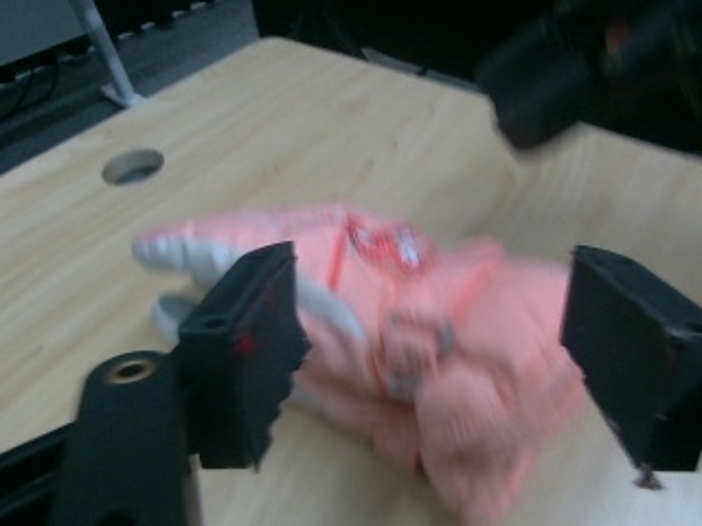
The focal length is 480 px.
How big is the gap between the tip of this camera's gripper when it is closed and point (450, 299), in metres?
0.066

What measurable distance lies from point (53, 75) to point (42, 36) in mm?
436

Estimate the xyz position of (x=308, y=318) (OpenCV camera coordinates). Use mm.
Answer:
(-16, 22, 187)

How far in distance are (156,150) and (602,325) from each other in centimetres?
41.5

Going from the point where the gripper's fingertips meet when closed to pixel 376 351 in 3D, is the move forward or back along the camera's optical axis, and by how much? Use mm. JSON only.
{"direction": "forward", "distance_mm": 67}

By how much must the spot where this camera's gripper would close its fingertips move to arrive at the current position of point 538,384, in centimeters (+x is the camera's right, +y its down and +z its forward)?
(4.2, 3.2, 3.7)

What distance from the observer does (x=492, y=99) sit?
216mm

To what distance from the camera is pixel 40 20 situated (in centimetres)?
144.7

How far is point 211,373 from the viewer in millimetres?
74

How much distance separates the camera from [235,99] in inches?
18.58

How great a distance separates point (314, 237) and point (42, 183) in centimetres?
31.5

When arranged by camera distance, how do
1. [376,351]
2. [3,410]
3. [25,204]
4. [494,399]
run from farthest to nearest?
[25,204]
[3,410]
[376,351]
[494,399]

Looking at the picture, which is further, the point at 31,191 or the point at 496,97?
the point at 31,191

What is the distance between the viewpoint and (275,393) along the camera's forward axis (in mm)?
89

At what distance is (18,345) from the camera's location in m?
0.294

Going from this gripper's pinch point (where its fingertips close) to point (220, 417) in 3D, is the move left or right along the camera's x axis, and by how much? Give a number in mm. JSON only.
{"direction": "left", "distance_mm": 39}

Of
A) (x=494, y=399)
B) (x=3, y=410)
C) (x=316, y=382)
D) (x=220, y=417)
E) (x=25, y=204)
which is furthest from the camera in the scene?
(x=25, y=204)

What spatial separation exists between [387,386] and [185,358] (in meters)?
0.118

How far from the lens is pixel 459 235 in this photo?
1.057 ft

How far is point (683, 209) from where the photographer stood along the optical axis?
320 mm

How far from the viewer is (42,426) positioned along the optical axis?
0.844ft

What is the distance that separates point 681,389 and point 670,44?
13.4cm

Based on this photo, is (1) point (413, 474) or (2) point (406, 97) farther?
(2) point (406, 97)

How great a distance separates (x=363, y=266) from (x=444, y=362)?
53 millimetres

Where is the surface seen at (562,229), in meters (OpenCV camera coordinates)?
(0.146, -0.023, 0.318)

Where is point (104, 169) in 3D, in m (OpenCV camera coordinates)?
(-0.204, -0.077, 0.410)

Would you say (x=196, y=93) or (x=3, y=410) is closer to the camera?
(x=3, y=410)
